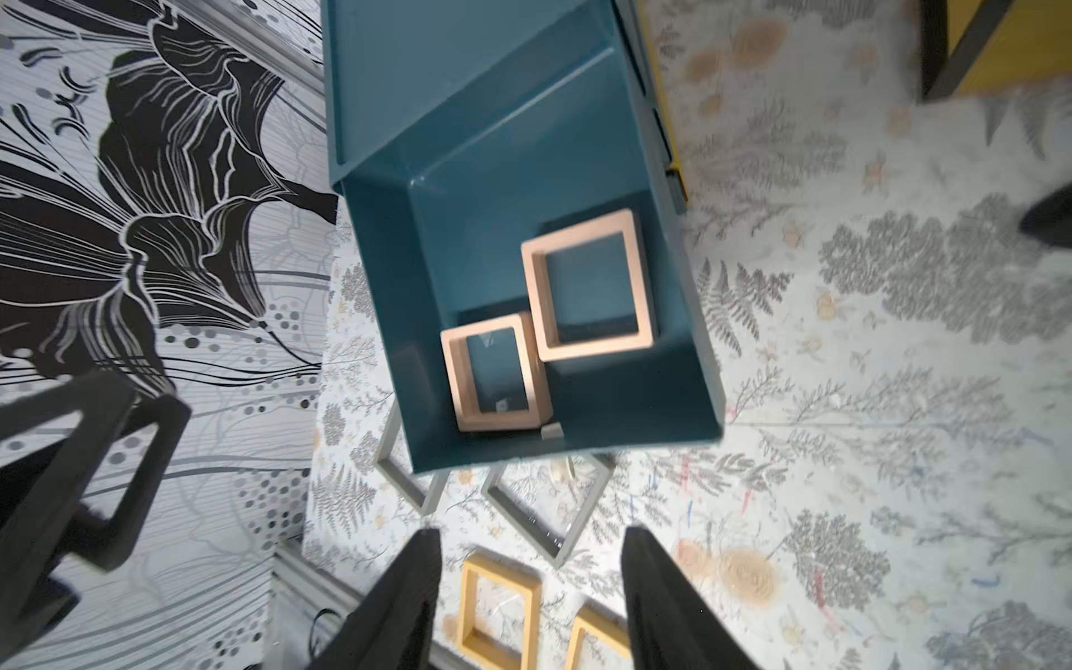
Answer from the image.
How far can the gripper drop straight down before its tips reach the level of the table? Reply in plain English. The drop is 27.2 centimetres.
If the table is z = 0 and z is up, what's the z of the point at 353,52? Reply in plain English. Its height is 21.5 centimetres.
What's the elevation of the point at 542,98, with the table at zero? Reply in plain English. It's 16.4 centimetres up.
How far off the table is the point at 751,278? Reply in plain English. Its height is 0.0 centimetres.
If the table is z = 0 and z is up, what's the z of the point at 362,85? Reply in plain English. It's 21.4 centimetres up.
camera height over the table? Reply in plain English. It's 35.7 centimetres up.
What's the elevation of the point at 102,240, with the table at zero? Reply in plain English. It's 24.4 centimetres up.
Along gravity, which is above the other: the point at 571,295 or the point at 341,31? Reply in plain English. It's the point at 341,31.
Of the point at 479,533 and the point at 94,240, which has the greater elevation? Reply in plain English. It's the point at 94,240.
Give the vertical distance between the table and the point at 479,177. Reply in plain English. Its height is 15.8 centimetres.
